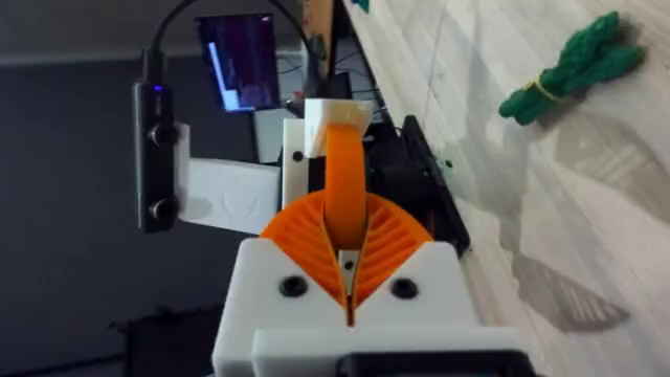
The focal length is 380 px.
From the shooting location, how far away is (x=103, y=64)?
9.668 ft

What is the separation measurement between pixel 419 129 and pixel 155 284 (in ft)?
6.59

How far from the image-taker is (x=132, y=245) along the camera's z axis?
7.128 ft

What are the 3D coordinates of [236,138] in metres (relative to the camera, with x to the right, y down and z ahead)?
(-0.813, -0.345, 3.011)

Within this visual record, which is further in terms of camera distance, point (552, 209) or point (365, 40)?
point (365, 40)

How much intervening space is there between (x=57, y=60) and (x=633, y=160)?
365.0cm

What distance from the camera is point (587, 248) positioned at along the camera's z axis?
0.26 metres

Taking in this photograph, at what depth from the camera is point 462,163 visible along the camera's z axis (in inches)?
16.10

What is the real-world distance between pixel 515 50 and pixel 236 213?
0.854 feet

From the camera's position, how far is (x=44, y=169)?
2358mm

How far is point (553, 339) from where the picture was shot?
0.996ft

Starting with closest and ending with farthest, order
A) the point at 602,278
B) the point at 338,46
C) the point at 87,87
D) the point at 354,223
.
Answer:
the point at 354,223 < the point at 602,278 < the point at 338,46 < the point at 87,87

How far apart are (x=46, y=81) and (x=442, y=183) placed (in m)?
3.29

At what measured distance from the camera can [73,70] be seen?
2.86 metres

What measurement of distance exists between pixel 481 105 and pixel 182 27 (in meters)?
3.35

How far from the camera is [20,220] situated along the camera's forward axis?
7.070 feet

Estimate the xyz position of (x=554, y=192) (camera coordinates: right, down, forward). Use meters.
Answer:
(0.158, 0.007, 0.282)

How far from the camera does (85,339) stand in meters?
1.86

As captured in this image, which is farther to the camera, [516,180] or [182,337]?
[182,337]

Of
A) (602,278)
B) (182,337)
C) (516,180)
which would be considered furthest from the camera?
(182,337)

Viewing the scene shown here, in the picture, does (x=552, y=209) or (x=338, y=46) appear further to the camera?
(x=338, y=46)

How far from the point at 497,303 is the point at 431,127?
21.3 centimetres

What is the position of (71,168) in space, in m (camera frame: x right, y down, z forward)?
(-1.677, -0.091, 2.394)
